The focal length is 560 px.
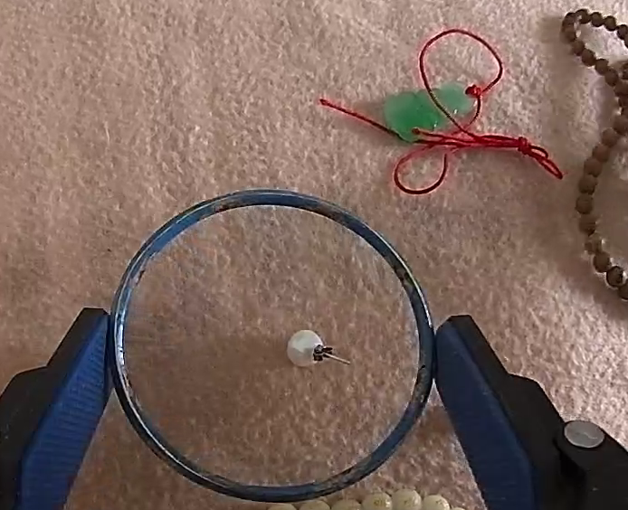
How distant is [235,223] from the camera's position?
145 mm

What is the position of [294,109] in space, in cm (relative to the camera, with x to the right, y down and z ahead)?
(-0.6, -4.3, 16.0)

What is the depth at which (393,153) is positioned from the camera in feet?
0.531

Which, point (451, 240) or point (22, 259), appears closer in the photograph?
point (22, 259)

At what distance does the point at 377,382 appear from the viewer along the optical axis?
13.8 cm

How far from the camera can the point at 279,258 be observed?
14.4 centimetres

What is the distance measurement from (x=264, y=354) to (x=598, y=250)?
10.8cm

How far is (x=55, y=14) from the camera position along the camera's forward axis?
0.156m

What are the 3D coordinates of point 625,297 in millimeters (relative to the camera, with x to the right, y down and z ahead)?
(100, 16, 159)

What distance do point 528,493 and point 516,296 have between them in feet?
0.289

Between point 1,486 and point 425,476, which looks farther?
point 425,476

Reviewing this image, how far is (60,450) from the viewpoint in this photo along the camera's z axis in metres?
0.083

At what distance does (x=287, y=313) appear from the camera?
0.458 ft

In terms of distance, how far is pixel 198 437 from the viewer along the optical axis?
125 millimetres

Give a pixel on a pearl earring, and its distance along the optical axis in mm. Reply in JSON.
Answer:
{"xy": [304, 351], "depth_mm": 134}

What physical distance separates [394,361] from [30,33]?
0.484 ft

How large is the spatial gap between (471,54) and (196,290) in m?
0.124

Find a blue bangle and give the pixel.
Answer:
[171,231]

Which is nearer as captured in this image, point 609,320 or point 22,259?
point 22,259
